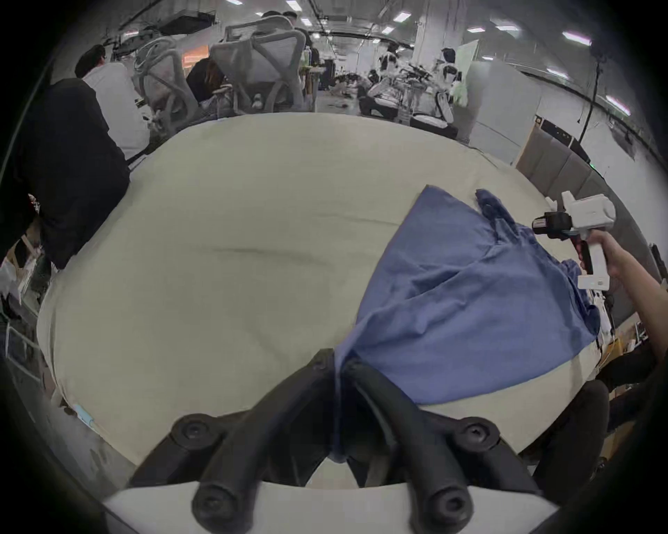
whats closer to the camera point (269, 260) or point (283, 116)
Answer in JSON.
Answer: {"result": "point (269, 260)"}
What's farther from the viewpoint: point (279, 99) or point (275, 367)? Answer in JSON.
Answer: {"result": "point (279, 99)"}
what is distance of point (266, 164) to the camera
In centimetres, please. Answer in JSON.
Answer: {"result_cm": 38.2}
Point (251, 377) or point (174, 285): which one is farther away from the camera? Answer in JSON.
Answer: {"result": "point (174, 285)"}
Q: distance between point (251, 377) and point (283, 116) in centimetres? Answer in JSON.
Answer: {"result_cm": 93.5}
